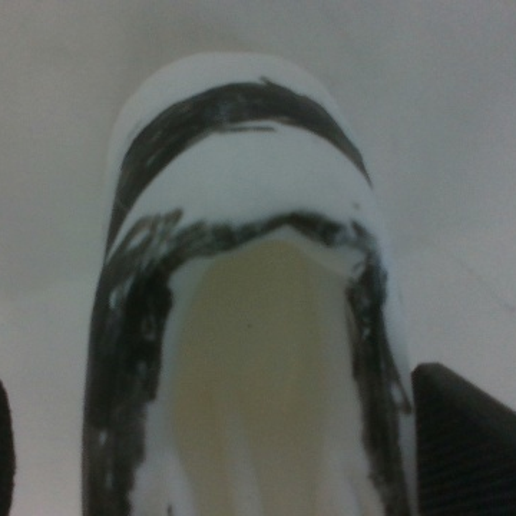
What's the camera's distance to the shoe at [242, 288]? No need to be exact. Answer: 9cm
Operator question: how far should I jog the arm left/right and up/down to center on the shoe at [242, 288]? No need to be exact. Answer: 0cm right, 3cm up
